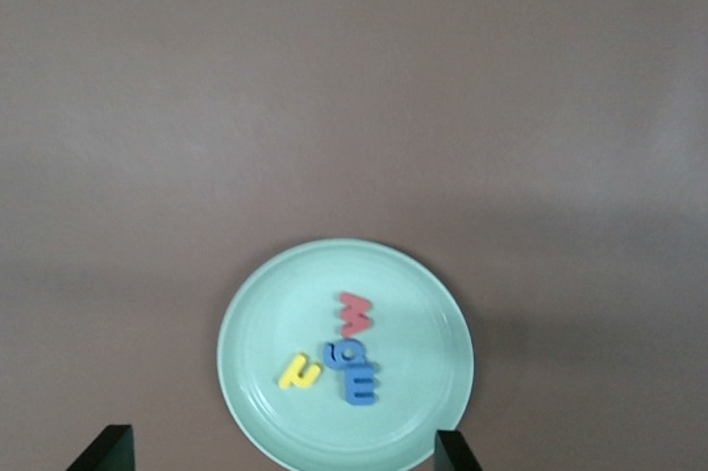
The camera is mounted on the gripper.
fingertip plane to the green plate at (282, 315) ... 0.256 metres.
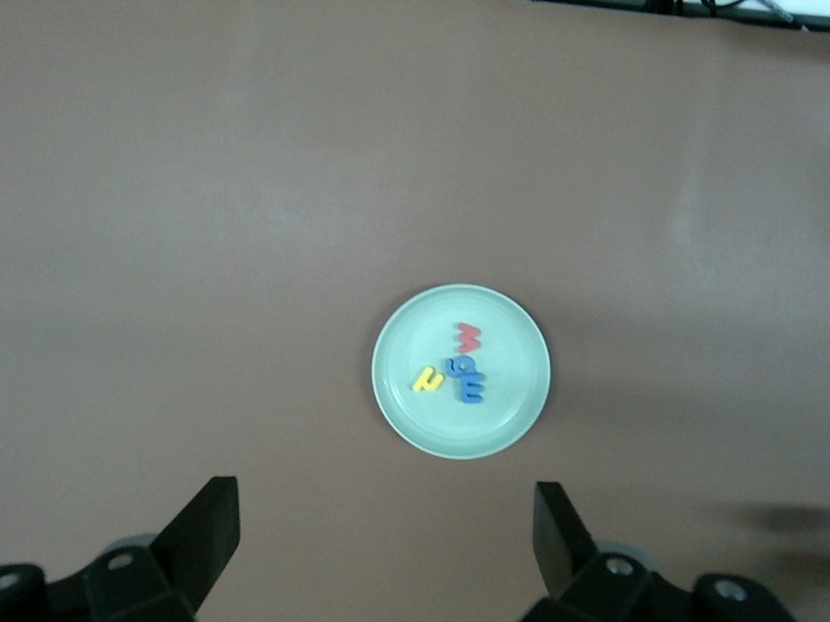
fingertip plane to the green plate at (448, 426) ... 0.421 metres.
